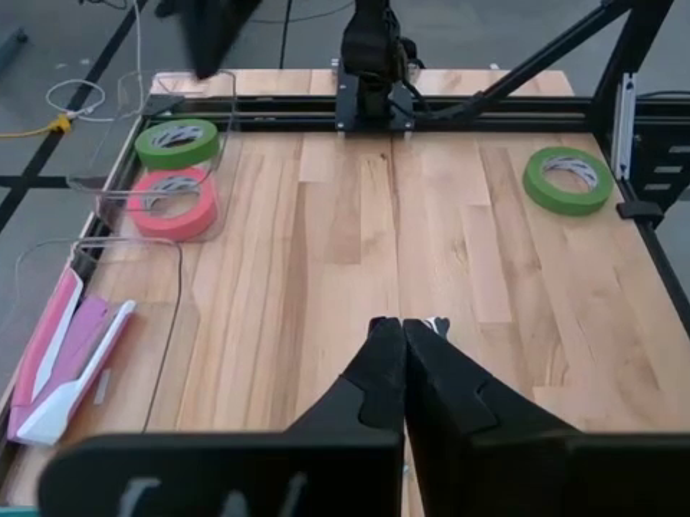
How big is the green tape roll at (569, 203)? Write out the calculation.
Real span ≈ 12.0 cm
Edges: (526, 167), (609, 195)
Span in the image = sqrt((609 - 526)^2 + (195 - 167)^2) = 88 px
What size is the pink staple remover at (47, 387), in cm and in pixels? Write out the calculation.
Real span ≈ 16.0 cm
Edges: (19, 442), (95, 295)
Span in the image = sqrt((95 - 19)^2 + (442 - 295)^2) = 165 px
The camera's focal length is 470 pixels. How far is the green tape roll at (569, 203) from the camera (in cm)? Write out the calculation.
Depth = focal length * real span / span in the image = 470 * 12.0 / 88 = 64.1 cm
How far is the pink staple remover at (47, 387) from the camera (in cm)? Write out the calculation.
Depth = focal length * real span / span in the image = 470 * 16.0 / 165 = 45.6 cm
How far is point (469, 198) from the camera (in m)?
0.671
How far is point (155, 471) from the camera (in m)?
0.034
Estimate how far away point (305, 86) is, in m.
0.825
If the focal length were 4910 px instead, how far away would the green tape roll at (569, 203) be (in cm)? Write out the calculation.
Depth = focal length * real span / span in the image = 4910 * 12.0 / 88 = 669.5 cm
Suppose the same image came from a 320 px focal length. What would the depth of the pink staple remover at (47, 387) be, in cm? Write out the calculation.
Depth = focal length * real span / span in the image = 320 * 16.0 / 165 = 31.0 cm
